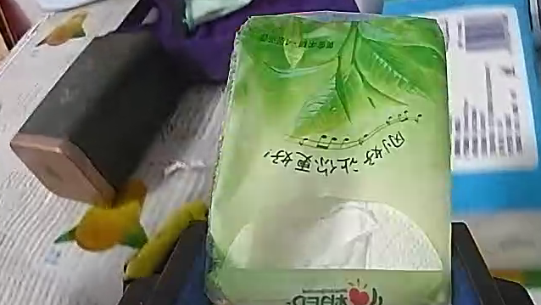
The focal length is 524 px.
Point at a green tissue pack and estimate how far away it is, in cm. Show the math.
Pixel: (330, 152)
Endpoints: (214, 175), (450, 175)
Size in pixels = 450 - 214 = 236 px
True size: about 5.2 cm
Distance from the camera = focal length * true size / size in pixels = 524 * 5.2 / 236 = 11.5 cm
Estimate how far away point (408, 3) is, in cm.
31.1
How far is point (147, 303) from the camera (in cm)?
8.5
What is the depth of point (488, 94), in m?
0.240
